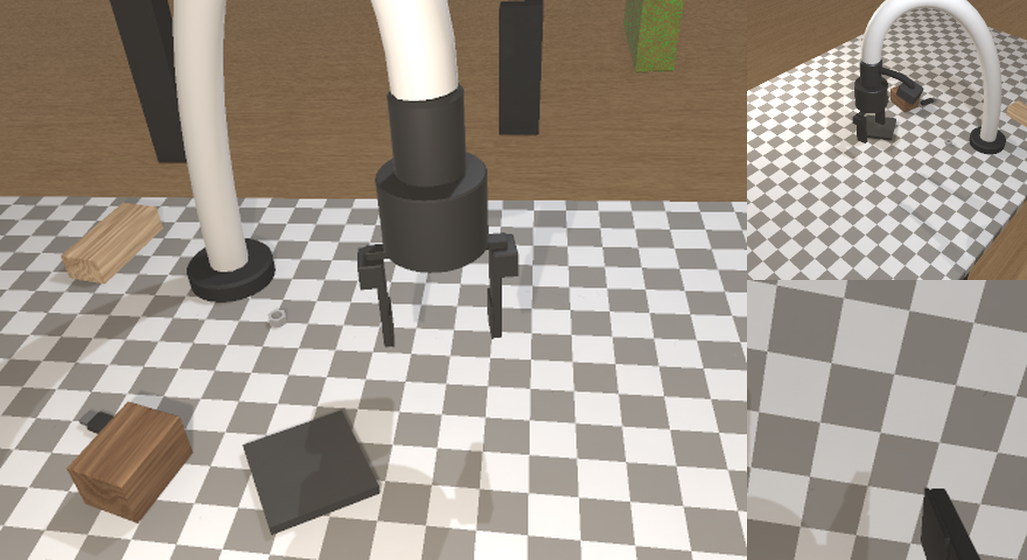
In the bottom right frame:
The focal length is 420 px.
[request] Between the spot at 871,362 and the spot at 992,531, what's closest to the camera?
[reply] The spot at 871,362
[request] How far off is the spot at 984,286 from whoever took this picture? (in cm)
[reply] 21.9 cm
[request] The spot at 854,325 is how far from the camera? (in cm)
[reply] 21.7 cm
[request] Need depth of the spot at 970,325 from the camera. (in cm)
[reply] 22.6 cm
